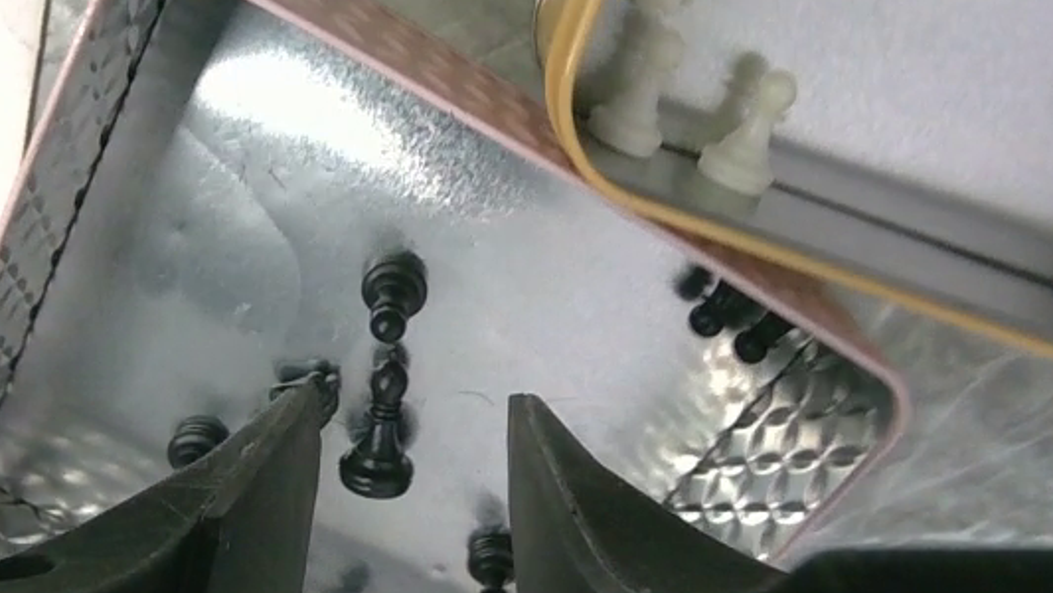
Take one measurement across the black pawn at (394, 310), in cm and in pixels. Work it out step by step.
Actual size: about 2.1 cm
Edge pixels: (394, 255), (394, 342)
Size in pixels = 342 - 255 = 87 px
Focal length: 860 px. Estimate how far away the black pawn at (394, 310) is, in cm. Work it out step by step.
Distance from the camera = focal length * actual size / size in pixels = 860 * 2.1 / 87 = 20.8 cm
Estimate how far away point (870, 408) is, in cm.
17.8
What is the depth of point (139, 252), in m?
0.209
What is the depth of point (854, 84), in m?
0.184
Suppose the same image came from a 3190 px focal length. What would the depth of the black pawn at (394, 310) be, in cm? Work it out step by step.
Distance from the camera = focal length * actual size / size in pixels = 3190 * 2.1 / 87 = 77.0 cm
